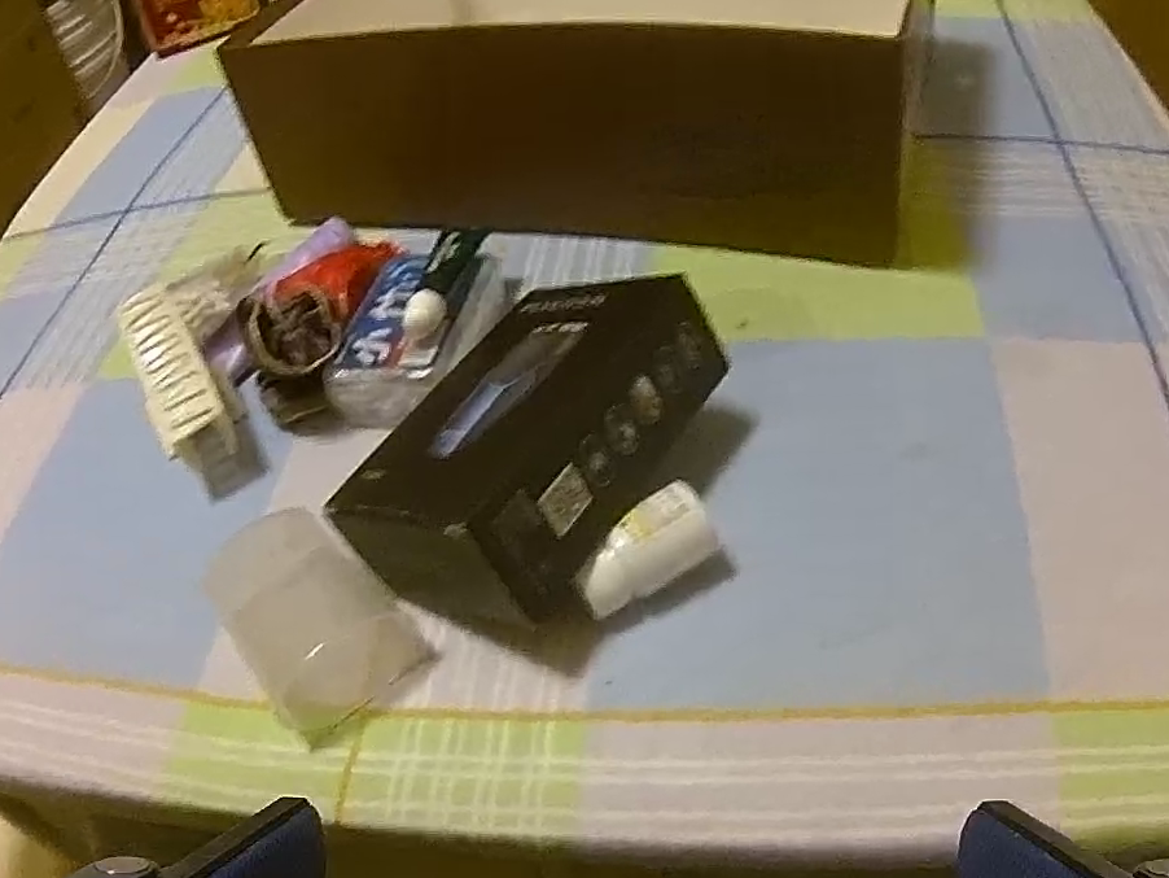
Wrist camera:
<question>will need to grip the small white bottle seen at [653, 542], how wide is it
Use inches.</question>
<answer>1.0</answer>
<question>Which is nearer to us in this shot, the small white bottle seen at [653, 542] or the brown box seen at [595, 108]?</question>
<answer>small white bottle</answer>
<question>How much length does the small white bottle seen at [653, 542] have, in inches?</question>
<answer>1.9</answer>
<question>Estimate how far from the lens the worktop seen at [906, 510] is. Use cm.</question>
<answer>33.5</answer>
